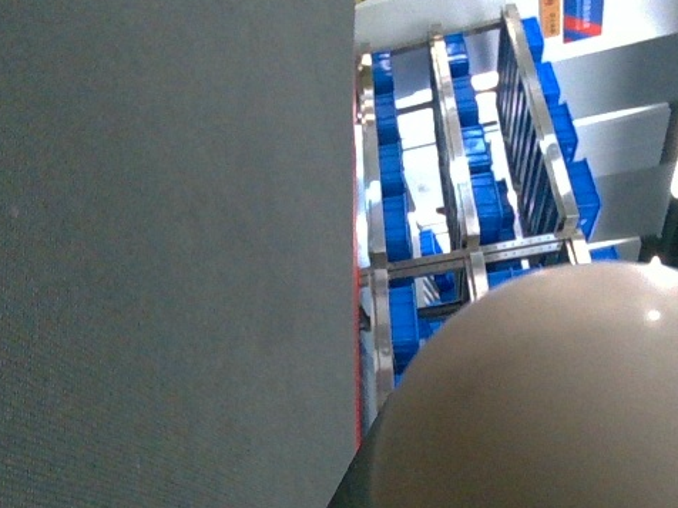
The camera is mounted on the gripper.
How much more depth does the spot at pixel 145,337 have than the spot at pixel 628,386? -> about 9.2 in
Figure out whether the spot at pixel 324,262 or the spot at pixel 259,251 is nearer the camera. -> the spot at pixel 259,251
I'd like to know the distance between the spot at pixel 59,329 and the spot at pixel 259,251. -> about 9.5 in
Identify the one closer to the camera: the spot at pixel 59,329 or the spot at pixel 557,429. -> the spot at pixel 557,429
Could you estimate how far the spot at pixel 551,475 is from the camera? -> about 2.7 in
